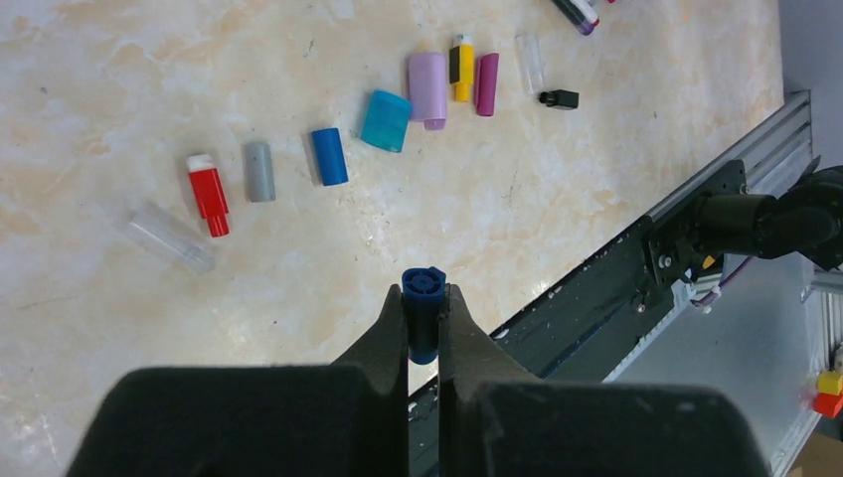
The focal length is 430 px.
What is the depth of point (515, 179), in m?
0.33
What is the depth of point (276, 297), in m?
0.24
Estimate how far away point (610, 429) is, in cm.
3.2
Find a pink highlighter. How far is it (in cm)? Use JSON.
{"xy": [487, 64], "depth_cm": 29.1}
